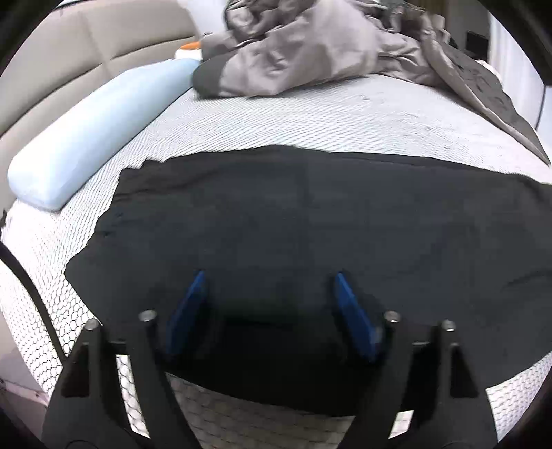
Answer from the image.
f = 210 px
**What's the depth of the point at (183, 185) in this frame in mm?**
229 mm

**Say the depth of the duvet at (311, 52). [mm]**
342 mm

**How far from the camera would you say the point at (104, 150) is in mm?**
334 mm

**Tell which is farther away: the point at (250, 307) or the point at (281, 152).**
The point at (281, 152)

